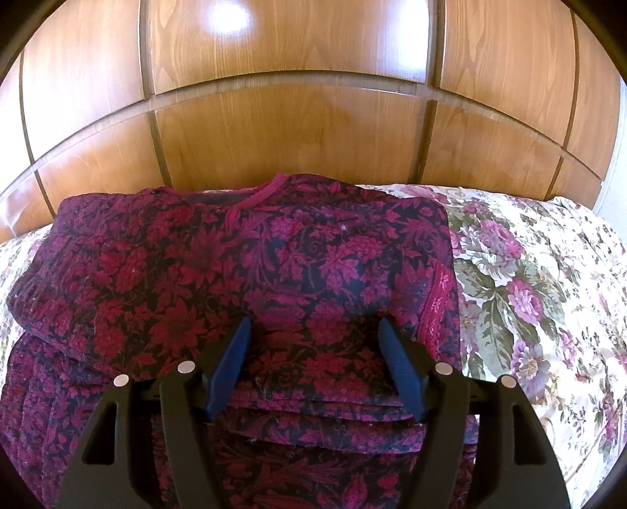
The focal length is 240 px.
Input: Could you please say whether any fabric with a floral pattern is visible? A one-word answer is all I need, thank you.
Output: Yes
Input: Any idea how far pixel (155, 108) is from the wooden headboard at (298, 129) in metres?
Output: 0.213 m
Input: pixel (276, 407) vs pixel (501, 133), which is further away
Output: Pixel (501, 133)
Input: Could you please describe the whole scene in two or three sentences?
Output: A folded, dark red and black floral fabric item lies on a surface covered with pale floral fabric. Behind it is a curved wooden panel made up of glossy sections, with bright reflections near the top. Two black gripper jaws with blue pads reach in from the bottom of the view.
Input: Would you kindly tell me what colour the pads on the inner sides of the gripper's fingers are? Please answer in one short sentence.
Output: The pads are blue.
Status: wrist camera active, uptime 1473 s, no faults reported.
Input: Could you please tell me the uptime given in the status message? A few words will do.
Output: 1473 s
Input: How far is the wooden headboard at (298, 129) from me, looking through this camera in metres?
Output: 0.286 m
